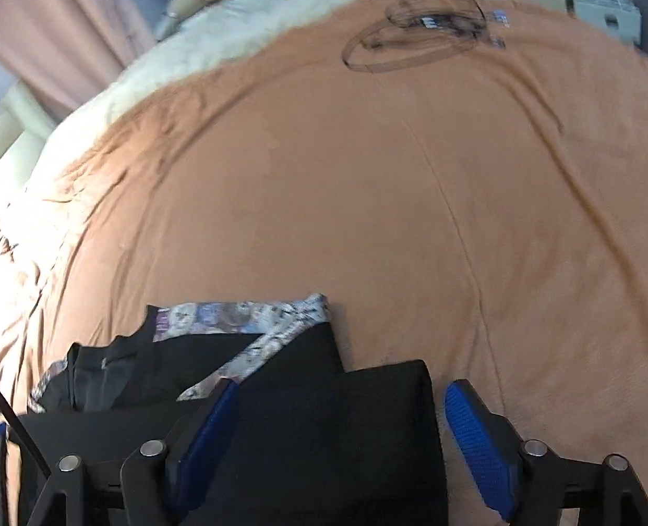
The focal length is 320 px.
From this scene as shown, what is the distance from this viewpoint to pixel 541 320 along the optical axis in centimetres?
15.9

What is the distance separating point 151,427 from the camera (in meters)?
0.191

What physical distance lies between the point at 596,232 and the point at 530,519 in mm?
210

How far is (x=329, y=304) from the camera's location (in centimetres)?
23.2

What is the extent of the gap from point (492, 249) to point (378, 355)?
104mm

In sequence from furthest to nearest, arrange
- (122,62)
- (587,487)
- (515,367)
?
(122,62)
(515,367)
(587,487)

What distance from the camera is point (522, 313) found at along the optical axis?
167mm

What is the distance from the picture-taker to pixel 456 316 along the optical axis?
186 millimetres

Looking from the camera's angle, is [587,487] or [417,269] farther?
[417,269]

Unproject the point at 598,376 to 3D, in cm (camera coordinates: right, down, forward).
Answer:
(15.3, 5.9, 12.5)

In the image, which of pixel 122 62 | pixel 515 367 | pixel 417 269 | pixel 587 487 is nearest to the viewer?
pixel 587 487

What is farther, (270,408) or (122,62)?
(122,62)

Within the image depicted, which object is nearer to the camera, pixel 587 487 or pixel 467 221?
pixel 587 487

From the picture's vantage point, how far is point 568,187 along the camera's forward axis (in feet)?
0.644

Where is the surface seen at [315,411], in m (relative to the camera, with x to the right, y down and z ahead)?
(-0.005, 0.081, 0.166)

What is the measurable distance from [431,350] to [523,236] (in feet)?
0.337

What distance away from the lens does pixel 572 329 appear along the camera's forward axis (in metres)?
0.146

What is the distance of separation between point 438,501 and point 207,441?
0.372 feet

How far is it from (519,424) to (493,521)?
55mm

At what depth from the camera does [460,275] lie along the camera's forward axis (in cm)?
19.9

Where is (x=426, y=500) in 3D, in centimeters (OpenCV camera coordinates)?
(4.8, 11.2, 11.8)

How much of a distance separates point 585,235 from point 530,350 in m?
0.097

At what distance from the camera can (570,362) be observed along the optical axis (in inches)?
5.42
